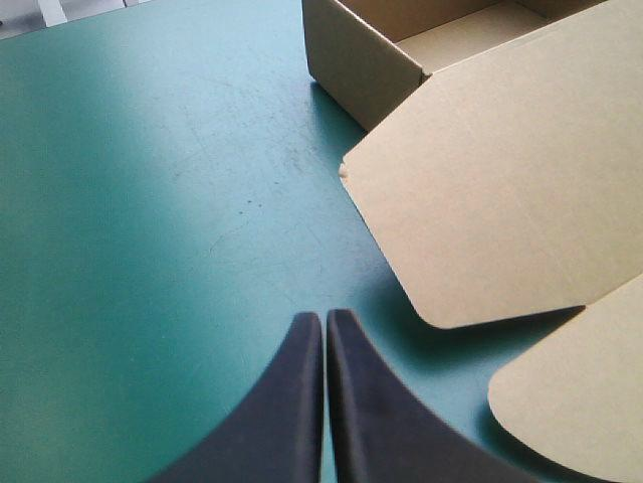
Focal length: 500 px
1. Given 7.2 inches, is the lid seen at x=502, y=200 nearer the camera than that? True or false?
False
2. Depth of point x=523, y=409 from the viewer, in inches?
The camera is 11.4 inches from point x=523, y=409.
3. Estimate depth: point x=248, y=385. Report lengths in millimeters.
317 millimeters or so.
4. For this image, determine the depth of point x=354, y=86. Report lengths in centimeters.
45.9 centimeters from the camera.
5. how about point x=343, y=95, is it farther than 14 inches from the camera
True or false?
True
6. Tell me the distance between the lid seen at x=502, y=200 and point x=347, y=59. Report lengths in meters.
My estimate is 0.212 meters.
